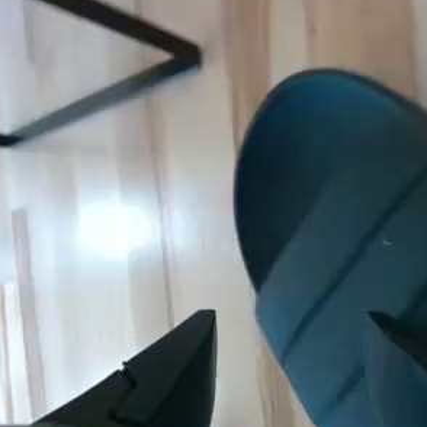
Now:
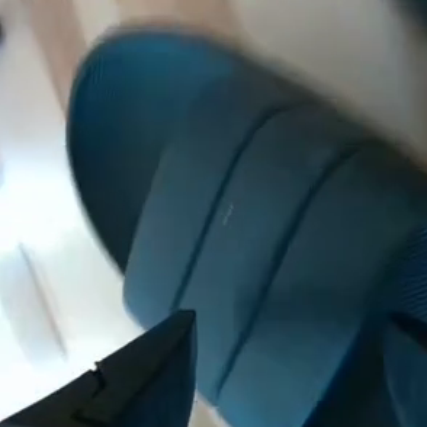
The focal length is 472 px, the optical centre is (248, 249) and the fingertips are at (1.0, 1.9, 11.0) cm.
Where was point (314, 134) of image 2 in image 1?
out of view
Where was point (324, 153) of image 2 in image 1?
out of view
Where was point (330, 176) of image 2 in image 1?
out of view
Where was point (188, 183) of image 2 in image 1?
[344, 219]
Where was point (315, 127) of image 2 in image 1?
out of view
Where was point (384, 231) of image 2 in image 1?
out of view
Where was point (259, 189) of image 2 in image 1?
[418, 231]
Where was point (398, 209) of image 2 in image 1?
out of view
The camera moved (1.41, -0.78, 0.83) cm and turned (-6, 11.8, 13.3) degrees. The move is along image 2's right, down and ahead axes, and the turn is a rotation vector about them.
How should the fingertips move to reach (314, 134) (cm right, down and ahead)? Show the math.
Same point in image 1: out of view, so can't triangulate
Estimated depth: about 12.0 cm
Right of the camera = (x - centre x) * depth / focal length = (314 - 248) * 12.0 / 472 = 1.7 cm
Down from the camera = (y - centre y) * depth / focal length = (134 - 249) * 12.0 / 472 = -2.9 cm
From the fingertips = (right, down, depth) - fingertips = (1.7, -2.9, 12.0) - (1.0, 1.9, 11.0) = (0.7, -4.8, 1.0) cm
Between the fingers? no
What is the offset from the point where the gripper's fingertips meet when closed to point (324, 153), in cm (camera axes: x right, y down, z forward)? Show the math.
Same point in image 1: out of view, so can't triangulate
Estimated depth: about 11.7 cm
Right of the camera = (x - centre x) * depth / focal length = (324 - 248) * 11.7 / 472 = 1.9 cm
Down from the camera = (y - centre y) * depth / focal length = (153 - 249) * 11.7 / 472 = -2.4 cm
From the fingertips = (right, down, depth) - fingertips = (1.9, -2.4, 11.7) - (1.0, 1.9, 11.0) = (0.9, -4.3, 0.7) cm
Between the fingers? no
